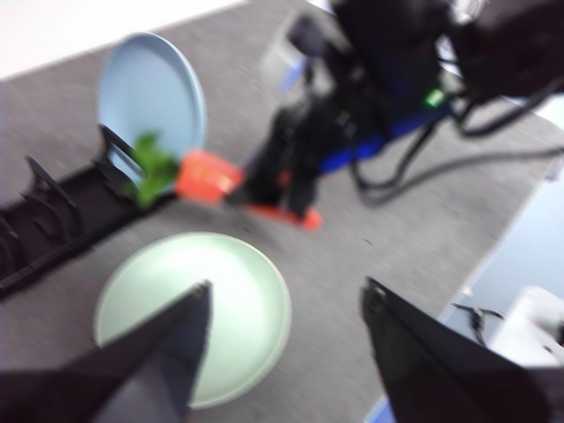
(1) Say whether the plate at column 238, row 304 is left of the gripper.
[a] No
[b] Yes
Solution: [b]
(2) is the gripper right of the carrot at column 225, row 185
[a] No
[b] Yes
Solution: [b]
